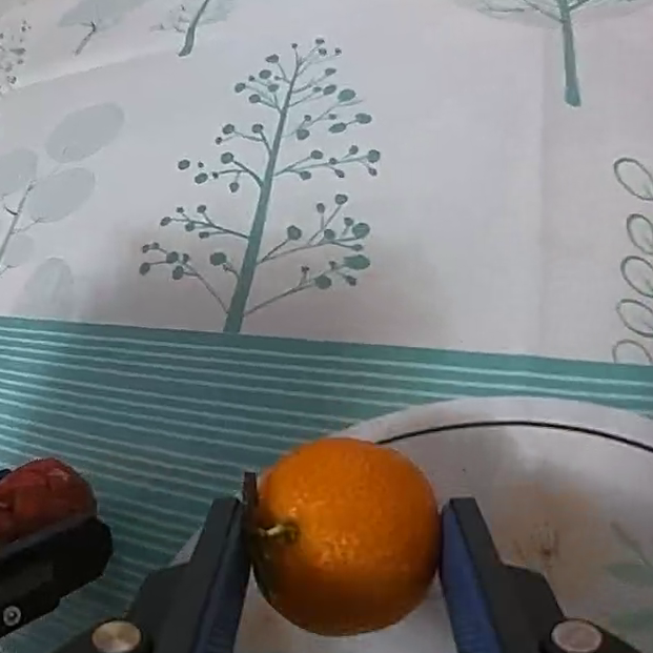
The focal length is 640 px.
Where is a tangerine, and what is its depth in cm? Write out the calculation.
Pixel: (343, 536)
Opposite edges: (249, 536), (440, 536)
Apparent size = 440 - 249 = 191 px
Real size ≈ 3.4 cm
Distance = focal length * real size / apparent size = 640 * 3.4 / 191 = 11.4 cm
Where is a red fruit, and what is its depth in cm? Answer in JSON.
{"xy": [39, 494], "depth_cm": 15.0}
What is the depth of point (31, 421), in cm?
20.3
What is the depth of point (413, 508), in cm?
11.0
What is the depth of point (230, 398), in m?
0.181
